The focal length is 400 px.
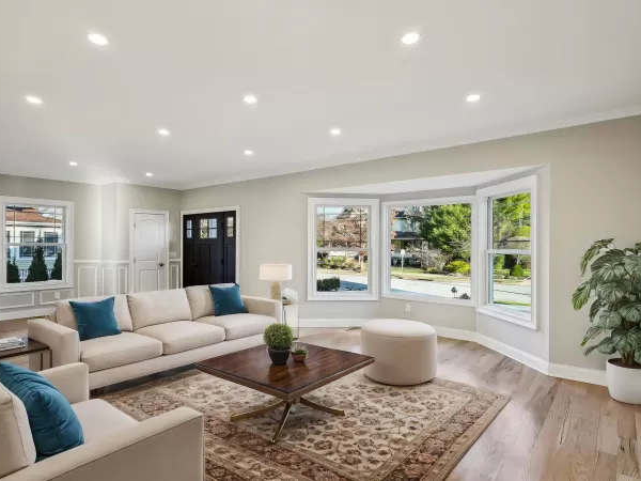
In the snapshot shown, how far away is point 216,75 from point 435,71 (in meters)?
1.59

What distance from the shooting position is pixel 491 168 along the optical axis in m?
4.48

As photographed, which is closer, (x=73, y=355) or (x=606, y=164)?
(x=73, y=355)

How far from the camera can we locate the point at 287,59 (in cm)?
273

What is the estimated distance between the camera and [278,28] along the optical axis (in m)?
2.34

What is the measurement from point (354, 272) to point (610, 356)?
3.48 m

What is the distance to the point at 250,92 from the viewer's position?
331 centimetres

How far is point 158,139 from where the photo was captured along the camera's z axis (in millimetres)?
4761

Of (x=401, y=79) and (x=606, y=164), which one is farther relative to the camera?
(x=606, y=164)

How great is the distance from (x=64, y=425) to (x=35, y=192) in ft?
22.9

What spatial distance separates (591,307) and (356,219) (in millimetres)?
3486

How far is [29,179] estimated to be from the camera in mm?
6986

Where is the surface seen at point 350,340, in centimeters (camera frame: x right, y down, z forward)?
(41, 134, 544)

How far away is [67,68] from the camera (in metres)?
2.86

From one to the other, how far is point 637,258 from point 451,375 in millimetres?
1893

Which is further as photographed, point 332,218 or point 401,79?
point 332,218

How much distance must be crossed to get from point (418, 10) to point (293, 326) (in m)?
4.47

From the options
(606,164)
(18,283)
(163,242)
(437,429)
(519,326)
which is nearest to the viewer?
(437,429)

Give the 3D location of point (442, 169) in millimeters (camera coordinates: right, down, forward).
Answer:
(1468, -853, 4875)

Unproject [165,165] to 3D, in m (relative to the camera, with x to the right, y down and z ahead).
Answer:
(-2.40, -1.16, 6.22)

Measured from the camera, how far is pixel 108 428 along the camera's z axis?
1935mm

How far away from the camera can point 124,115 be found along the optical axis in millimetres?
3908

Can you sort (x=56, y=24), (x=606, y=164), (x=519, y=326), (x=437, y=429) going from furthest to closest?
(x=519, y=326) → (x=606, y=164) → (x=437, y=429) → (x=56, y=24)
